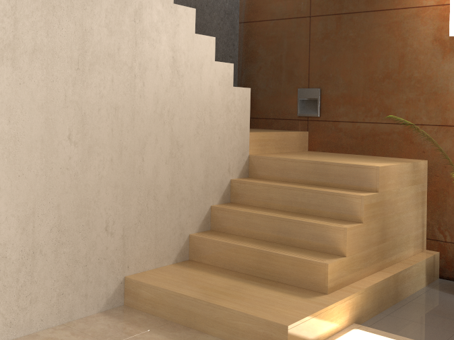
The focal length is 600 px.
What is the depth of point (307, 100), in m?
5.544
